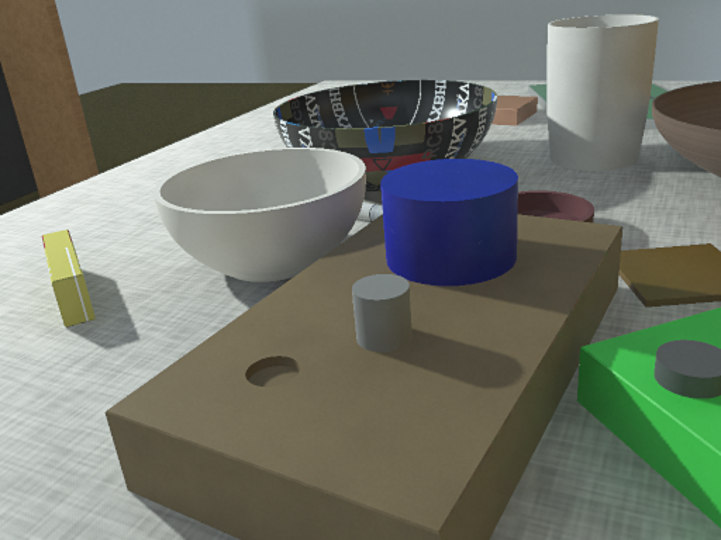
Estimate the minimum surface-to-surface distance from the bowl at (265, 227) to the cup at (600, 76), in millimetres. roughly 169 millimeters
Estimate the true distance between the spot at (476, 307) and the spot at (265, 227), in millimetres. roughly 110 millimeters
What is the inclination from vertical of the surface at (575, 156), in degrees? roughly 7 deg
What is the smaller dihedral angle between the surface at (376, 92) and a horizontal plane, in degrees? roughly 82 deg
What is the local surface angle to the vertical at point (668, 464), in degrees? roughly 0 deg
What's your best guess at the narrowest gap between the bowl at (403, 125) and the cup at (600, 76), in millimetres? roughly 35 millimeters
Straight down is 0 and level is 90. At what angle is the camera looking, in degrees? roughly 65 deg
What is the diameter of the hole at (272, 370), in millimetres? roughly 17 millimeters
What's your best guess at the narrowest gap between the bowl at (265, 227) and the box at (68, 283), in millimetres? roughly 43 millimeters
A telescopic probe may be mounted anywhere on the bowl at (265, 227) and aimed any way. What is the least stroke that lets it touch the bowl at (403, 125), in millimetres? roughly 29 millimeters
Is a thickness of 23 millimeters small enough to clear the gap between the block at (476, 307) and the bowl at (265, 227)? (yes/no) no
